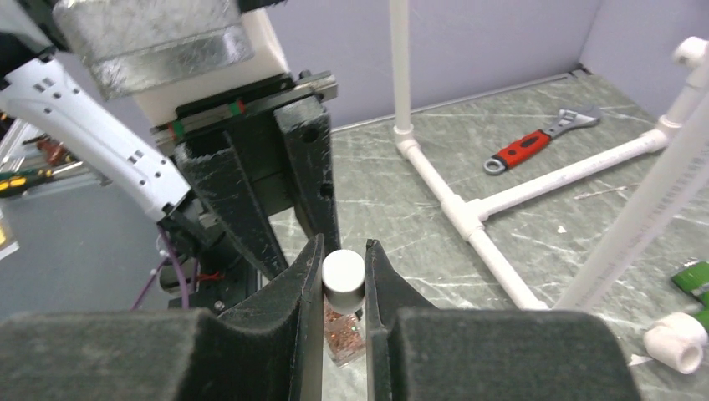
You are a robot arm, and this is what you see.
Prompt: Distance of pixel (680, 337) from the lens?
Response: 36.4 cm.

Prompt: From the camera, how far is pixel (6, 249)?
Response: 62.8 cm.

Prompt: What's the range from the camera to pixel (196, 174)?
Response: 13.9 cm.

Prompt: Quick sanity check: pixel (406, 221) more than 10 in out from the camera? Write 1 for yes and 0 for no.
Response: 1

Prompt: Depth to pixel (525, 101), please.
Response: 70.5 cm.

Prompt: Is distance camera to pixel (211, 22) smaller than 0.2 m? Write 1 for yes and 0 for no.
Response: 1

